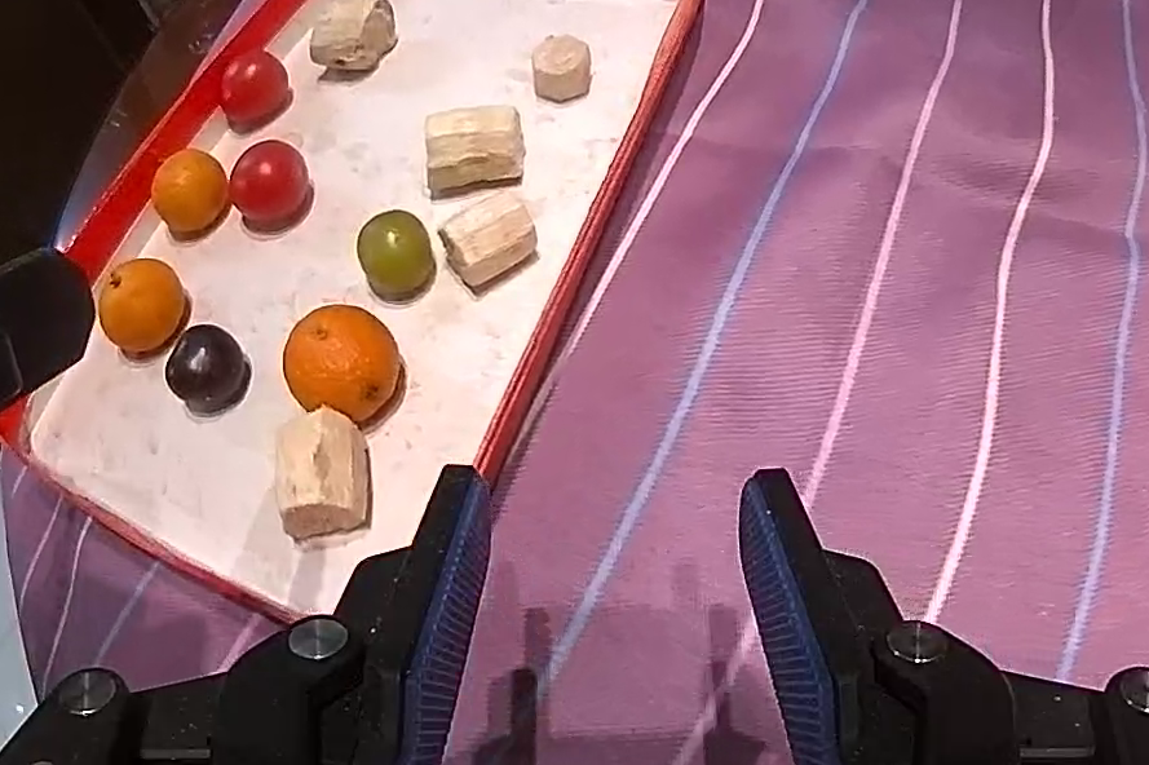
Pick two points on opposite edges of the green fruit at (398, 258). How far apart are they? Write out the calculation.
True size ≈ 2.9 cm
Edge pixels: (379, 215), (414, 294)
Size in pixels = √((414 - 379)² + (294 - 215)²) = 86 px
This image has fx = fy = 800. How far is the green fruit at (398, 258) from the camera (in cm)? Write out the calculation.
Distance from the camera = focal length × true size / size in pixels = 800 × 2.9 / 86 = 27.0 cm
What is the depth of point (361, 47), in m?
0.33
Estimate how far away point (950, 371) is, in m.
0.22
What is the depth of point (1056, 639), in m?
0.17
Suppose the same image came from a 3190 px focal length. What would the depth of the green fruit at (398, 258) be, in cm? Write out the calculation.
Distance from the camera = focal length × true size / size in pixels = 3190 × 2.9 / 86 = 107.6 cm
